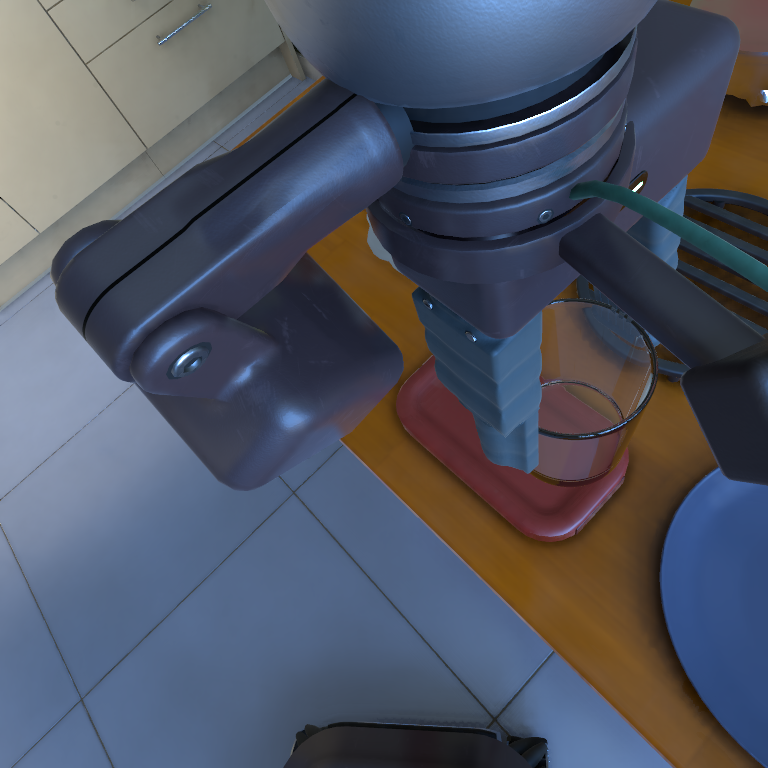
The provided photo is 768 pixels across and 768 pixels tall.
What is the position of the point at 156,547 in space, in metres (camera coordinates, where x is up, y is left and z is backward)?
(-0.378, 0.525, -1.315)

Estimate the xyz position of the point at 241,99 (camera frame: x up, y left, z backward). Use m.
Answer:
(1.011, 0.506, -2.023)

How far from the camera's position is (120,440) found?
58.74 inches

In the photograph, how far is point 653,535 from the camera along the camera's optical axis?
0.373 meters

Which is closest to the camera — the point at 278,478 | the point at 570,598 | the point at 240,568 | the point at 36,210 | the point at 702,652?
the point at 702,652

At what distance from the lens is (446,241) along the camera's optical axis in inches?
5.24

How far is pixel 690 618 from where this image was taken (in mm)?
334

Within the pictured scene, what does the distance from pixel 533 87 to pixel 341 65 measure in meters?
0.032

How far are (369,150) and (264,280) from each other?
0.105ft

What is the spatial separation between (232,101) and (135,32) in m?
0.414

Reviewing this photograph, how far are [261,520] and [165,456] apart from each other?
336 millimetres

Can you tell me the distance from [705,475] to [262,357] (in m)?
0.357

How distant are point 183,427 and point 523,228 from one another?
0.304ft

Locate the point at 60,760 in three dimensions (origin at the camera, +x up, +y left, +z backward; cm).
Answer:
(-75.4, 64.8, -114.1)

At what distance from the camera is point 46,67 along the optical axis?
5.048ft

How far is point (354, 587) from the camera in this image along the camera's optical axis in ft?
3.796

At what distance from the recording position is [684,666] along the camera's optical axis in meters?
0.318

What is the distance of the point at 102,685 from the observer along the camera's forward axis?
1.192m

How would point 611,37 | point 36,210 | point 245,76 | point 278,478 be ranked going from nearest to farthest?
point 611,37 < point 278,478 < point 36,210 < point 245,76

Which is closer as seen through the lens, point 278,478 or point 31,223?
point 278,478

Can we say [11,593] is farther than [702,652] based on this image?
Yes

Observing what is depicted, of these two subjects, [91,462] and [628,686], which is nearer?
[628,686]

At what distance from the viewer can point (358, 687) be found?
1.067 meters
